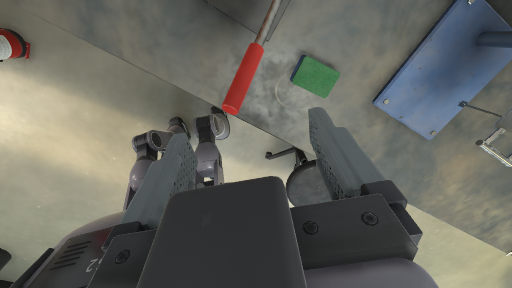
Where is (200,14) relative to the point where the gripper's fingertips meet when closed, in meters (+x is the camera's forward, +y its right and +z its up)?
(0.282, -0.109, 0.260)

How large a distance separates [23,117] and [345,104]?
1955 millimetres

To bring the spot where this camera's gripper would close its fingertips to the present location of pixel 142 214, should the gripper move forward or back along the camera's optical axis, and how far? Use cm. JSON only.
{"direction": "back", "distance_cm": 6.2}

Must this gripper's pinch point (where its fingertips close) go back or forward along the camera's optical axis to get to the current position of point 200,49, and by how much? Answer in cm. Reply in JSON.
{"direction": "forward", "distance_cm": 31.2}

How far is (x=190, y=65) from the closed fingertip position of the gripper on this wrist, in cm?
39.5

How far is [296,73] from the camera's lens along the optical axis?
0.475 meters

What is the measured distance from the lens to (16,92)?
52.55 inches

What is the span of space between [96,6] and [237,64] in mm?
294

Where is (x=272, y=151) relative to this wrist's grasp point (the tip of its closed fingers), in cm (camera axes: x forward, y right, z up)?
(148.2, 13.1, -6.3)

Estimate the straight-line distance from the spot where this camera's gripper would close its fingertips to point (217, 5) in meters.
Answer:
0.385

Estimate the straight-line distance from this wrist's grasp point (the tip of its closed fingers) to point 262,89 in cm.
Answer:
38.2

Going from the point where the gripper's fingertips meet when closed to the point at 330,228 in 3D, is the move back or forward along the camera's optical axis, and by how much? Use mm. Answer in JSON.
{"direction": "back", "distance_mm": 94}

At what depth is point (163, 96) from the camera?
55.12 inches

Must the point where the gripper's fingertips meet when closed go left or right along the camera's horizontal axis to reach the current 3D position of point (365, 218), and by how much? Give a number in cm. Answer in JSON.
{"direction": "right", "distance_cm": 3.8}

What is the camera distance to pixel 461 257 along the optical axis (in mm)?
2426

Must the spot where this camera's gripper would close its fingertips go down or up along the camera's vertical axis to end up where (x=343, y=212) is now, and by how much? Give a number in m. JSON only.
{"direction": "down", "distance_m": 0.027}

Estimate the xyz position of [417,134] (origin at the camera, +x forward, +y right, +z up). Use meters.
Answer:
(0.603, 0.453, 0.027)

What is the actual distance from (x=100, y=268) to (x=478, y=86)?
77.3 centimetres

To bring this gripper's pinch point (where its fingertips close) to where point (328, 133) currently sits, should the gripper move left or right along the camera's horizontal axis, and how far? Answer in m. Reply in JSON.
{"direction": "right", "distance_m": 0.045}

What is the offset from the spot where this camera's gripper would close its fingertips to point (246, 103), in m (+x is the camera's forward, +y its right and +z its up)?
(0.374, -0.019, 0.095)
